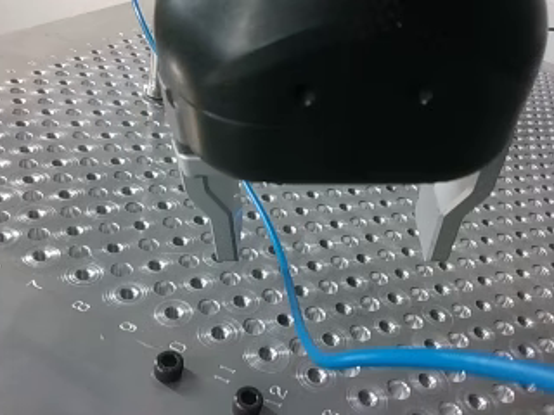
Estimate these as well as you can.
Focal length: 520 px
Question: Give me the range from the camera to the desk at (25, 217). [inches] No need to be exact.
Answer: 9

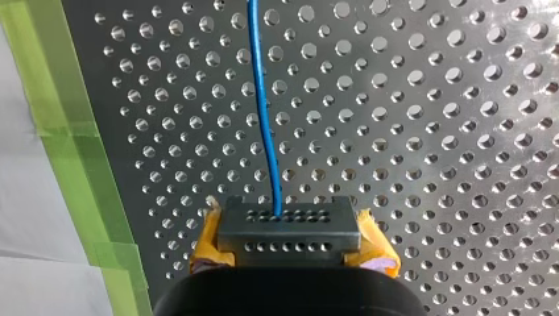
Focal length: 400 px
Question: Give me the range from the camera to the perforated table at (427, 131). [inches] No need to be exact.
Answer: 9

